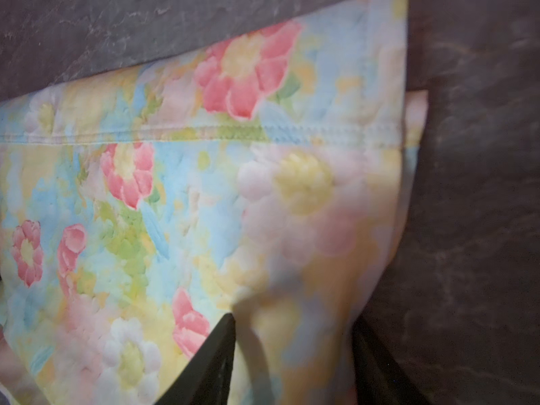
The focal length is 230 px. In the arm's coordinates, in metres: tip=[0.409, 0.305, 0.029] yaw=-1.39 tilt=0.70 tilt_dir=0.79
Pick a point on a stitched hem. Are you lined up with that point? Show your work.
Stitched hem: at (214, 135)
Going straight down, the gripper lands at: (285, 326)
Error right in the picture ≈ -0.023 m
Error up in the picture ≈ 0.073 m
Picture right, in the arm's axes = (cos(yaw), sin(yaw)) = (cos(-1.39), sin(-1.39)) = (0.180, -0.984)
Picture up, in the arm's axes = (-sin(yaw), cos(yaw)) = (0.984, 0.180)
Move = error right × picture right + error up × picture up = -0.023 × (0.180, -0.984) + 0.073 × (0.984, 0.180) = (0.068, 0.036) m
Target = tip + move = (0.409, 0.305) + (0.068, 0.036) = (0.477, 0.341) m
Length of the move = √(0.068² + 0.036²) = 0.077 m
Lined up (within 0.02 m)? 0.077 ≥ 0.02, so no
